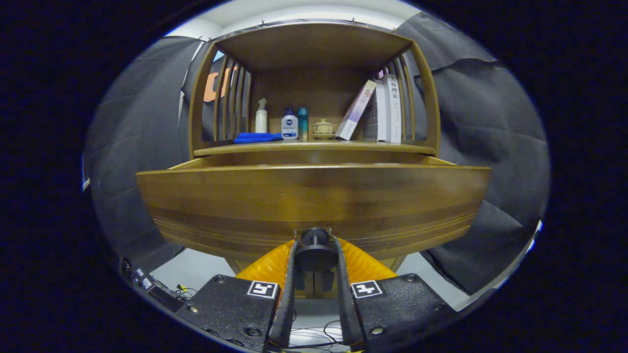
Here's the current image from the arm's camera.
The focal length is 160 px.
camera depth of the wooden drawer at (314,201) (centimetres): 13.3
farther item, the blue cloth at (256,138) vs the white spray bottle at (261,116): white spray bottle
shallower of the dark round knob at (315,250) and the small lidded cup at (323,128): dark round knob
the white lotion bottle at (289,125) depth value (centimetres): 53.5
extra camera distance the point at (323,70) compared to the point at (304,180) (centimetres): 38.5
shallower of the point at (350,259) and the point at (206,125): point at (350,259)
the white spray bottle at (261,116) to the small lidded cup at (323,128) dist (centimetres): 23.8
